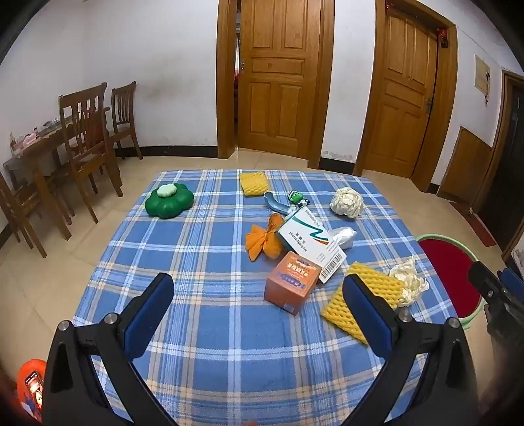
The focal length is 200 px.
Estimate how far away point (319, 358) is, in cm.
16.4
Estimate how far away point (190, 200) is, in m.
0.354
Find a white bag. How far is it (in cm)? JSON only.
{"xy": [344, 236], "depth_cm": 26.8}
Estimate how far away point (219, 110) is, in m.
1.628
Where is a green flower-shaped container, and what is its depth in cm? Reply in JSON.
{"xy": [169, 200], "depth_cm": 33.1}
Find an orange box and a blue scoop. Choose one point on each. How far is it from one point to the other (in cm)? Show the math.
Orange box: at (291, 287), depth ≈ 18.9 cm
Blue scoop: at (276, 204), depth ≈ 35.8 cm
Gap across the image ≈ 9.1 cm
Depth gap = 35.8 − 18.9 = 16.9 cm
Straight-line distance = √(gap across the image² + depth gap²) = √(9.1² + 16.9²) = 19.2 cm
